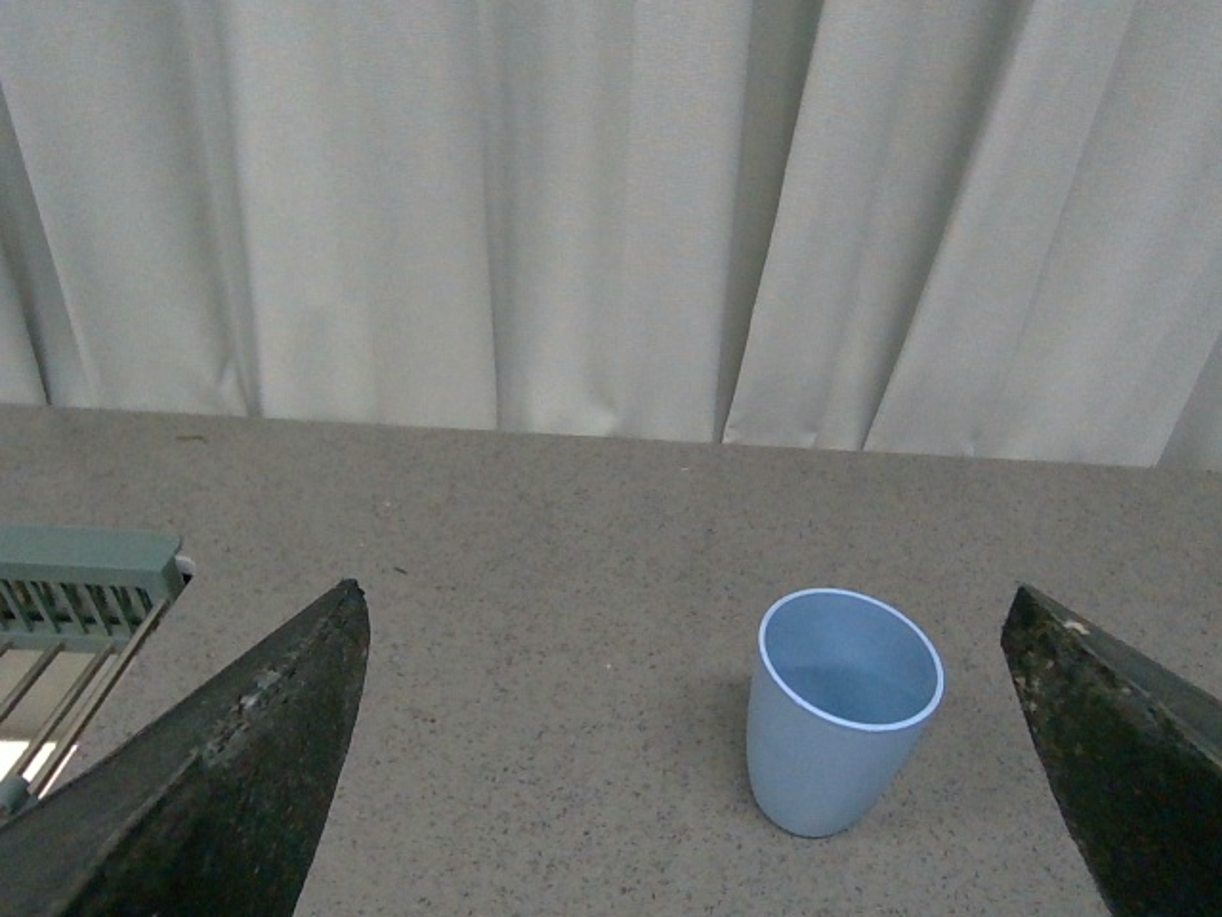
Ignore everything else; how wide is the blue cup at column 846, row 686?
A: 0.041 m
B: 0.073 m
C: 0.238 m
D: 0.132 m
B

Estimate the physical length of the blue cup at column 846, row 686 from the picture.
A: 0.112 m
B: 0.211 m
A

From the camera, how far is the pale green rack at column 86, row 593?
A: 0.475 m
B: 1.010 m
A

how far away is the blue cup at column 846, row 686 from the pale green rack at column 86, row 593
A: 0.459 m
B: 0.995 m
A

